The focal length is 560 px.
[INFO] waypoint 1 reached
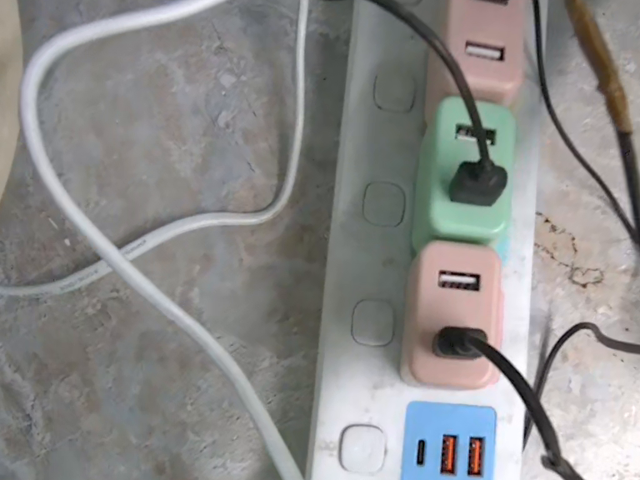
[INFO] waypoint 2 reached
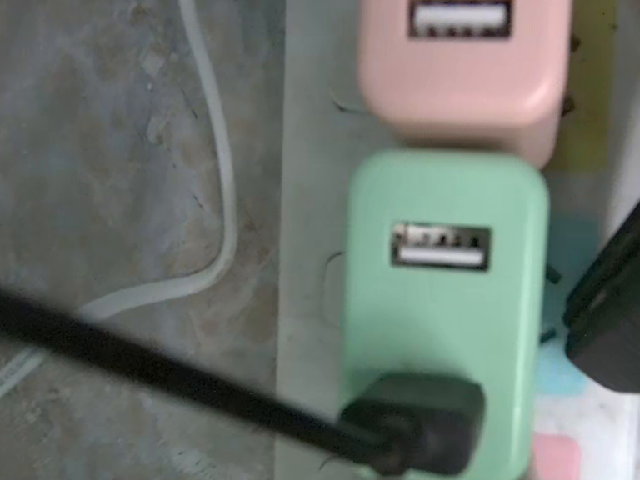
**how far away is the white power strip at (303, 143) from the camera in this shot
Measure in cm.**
approx. 12 cm

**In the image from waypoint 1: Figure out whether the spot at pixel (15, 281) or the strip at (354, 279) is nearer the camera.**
the strip at (354, 279)

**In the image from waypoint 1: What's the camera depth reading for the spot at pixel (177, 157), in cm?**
approx. 24 cm

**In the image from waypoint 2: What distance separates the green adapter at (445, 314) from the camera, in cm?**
approx. 7 cm

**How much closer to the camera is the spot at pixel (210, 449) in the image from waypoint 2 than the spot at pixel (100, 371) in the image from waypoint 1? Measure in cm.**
7 cm

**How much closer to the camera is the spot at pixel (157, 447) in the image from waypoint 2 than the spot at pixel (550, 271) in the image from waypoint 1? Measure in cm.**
6 cm

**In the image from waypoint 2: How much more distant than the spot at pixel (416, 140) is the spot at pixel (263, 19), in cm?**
approx. 8 cm

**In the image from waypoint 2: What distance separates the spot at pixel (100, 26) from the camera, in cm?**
approx. 17 cm

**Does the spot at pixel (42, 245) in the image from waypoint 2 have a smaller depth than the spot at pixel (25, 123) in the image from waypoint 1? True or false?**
false

